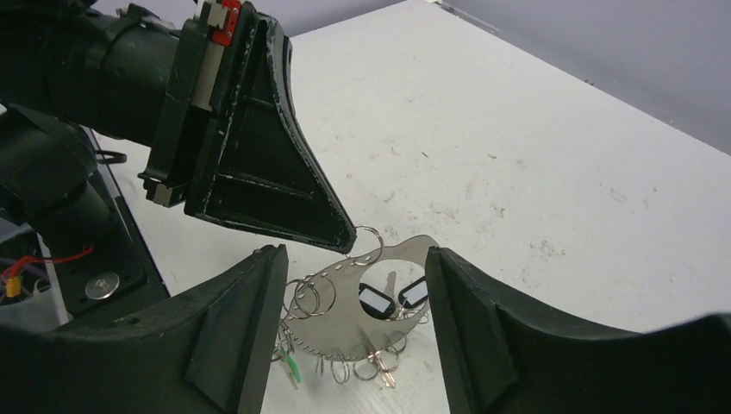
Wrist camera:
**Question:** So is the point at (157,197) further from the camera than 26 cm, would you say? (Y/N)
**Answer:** N

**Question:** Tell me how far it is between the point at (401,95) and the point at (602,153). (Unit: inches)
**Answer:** 11.9 in

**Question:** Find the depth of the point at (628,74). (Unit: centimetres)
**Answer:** 61.4 cm

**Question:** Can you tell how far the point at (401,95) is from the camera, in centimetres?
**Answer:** 59.7 cm

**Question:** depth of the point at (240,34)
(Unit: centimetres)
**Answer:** 15.9 cm

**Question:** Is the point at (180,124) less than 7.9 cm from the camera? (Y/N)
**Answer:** N

